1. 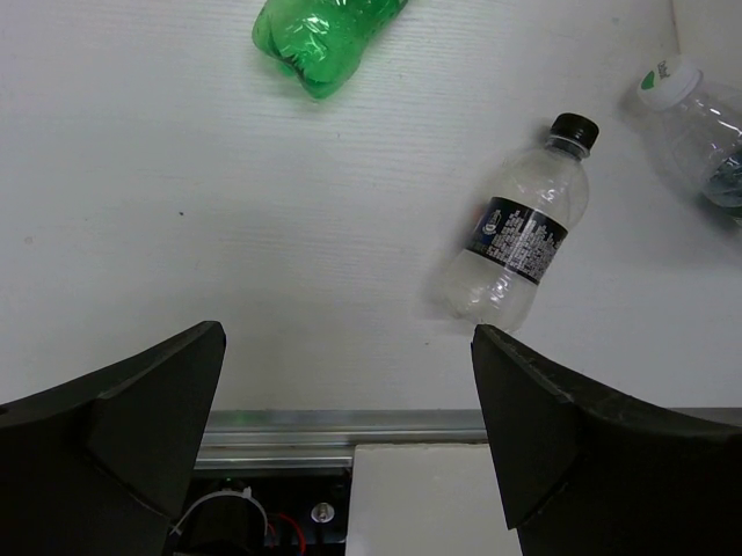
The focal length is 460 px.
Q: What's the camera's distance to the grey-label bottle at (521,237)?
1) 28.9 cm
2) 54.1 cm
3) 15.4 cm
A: 1) 28.9 cm
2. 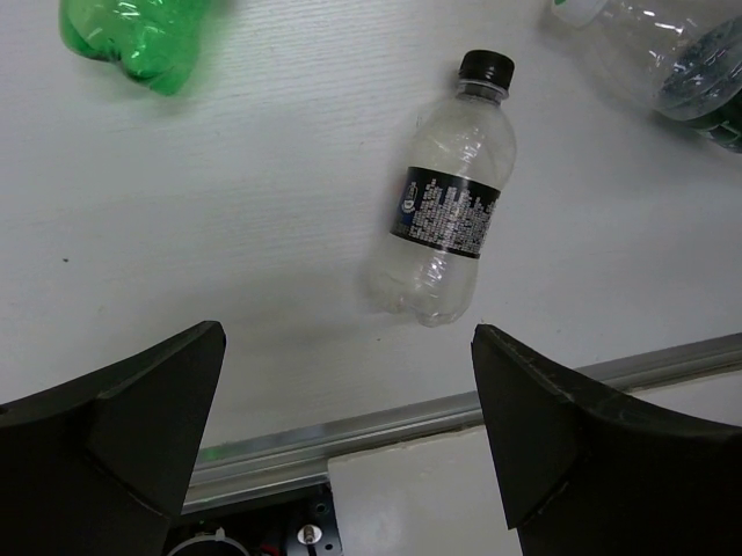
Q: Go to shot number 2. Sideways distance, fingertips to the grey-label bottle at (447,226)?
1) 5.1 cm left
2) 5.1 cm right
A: 2) 5.1 cm right
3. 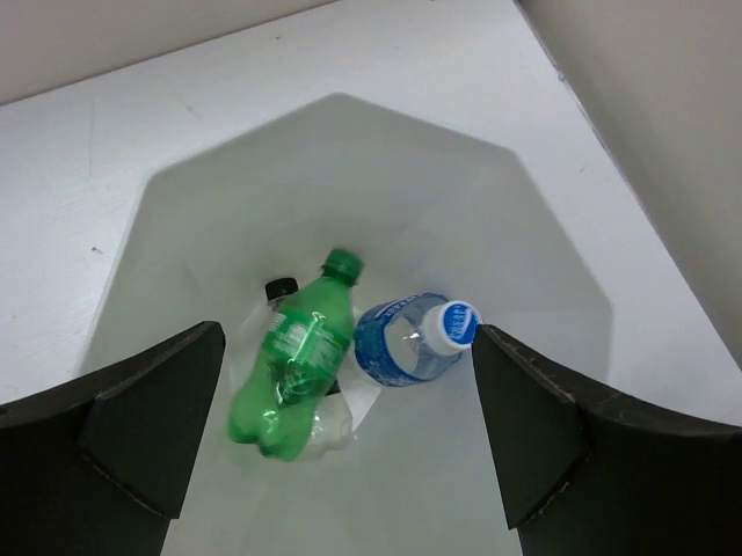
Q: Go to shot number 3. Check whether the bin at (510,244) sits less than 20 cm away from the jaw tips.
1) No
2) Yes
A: 1) No
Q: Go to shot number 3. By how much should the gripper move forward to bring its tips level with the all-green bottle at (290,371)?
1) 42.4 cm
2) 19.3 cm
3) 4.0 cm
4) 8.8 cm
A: 4) 8.8 cm
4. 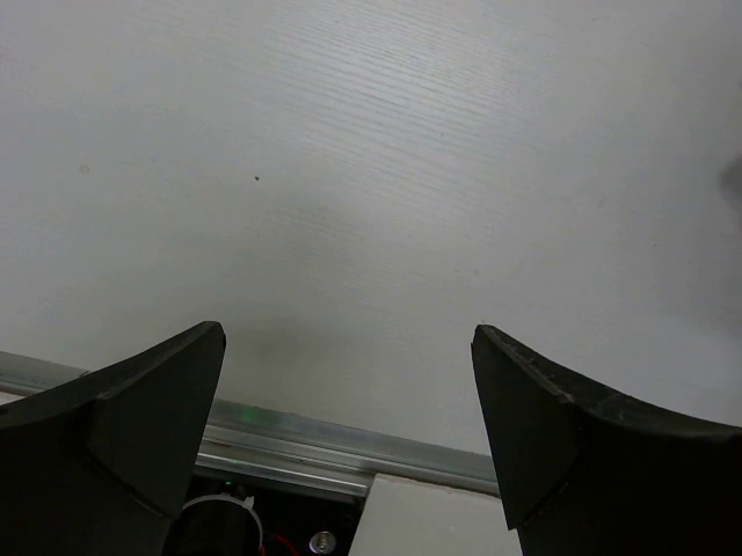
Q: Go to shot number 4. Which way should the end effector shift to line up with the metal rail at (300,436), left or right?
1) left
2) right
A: 1) left
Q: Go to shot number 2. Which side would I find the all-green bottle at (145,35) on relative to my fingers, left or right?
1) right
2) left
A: 2) left
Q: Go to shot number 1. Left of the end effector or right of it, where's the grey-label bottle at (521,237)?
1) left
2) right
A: 2) right
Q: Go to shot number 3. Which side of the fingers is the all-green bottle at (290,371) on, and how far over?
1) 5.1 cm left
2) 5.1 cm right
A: 1) 5.1 cm left
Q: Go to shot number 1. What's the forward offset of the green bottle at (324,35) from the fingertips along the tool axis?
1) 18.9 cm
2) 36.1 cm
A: 1) 18.9 cm
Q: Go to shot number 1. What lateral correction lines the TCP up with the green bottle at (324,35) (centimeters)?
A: 1.8 cm left
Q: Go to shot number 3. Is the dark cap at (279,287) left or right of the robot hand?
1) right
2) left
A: 2) left
